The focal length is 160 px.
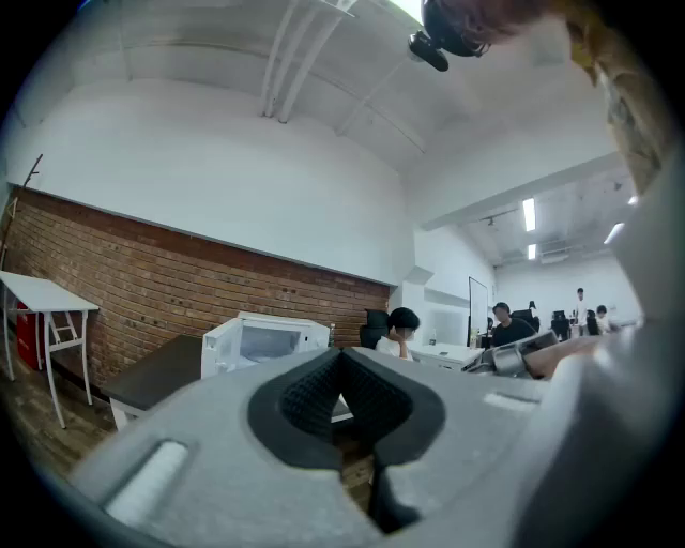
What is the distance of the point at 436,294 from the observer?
2.13 meters

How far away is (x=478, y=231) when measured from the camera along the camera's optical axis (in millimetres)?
3102

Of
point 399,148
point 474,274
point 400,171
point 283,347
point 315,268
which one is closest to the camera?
point 283,347

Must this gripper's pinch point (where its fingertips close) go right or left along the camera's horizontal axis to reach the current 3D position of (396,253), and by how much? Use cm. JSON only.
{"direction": "right", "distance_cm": 58.6}

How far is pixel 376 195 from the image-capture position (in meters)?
1.72

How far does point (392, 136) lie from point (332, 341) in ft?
7.62

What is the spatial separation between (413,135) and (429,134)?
0.23 m

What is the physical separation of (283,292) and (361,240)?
838 millimetres

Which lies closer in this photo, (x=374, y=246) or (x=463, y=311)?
(x=374, y=246)

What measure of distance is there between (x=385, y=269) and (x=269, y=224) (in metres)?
1.15

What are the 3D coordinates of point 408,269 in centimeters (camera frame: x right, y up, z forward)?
(67.4, 3.5, 160.7)

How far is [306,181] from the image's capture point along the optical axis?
1.28 m

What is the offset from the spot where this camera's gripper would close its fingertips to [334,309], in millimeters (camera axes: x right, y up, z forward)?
(-85, -275, 1287)

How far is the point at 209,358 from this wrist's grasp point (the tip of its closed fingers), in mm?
389

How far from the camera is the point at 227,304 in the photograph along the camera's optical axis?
0.97 meters

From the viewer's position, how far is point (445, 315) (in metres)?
2.36

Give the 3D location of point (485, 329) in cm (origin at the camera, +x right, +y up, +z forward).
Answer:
(259.5, -103.5, 230.1)

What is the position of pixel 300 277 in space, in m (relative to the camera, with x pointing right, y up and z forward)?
(-0.347, -0.042, 1.277)

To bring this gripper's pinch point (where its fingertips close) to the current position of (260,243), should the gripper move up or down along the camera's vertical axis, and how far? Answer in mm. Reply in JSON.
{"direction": "up", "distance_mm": 253}

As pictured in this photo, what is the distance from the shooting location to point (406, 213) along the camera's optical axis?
6.217 feet

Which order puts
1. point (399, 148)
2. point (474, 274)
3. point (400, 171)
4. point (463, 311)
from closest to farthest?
point (399, 148) < point (400, 171) < point (463, 311) < point (474, 274)

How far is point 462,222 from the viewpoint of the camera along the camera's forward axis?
2.88 meters

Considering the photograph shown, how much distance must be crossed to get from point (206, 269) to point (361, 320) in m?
1.36

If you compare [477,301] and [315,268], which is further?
[477,301]

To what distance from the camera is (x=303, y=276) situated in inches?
50.89

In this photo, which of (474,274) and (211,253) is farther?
(474,274)

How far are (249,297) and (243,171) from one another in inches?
37.60
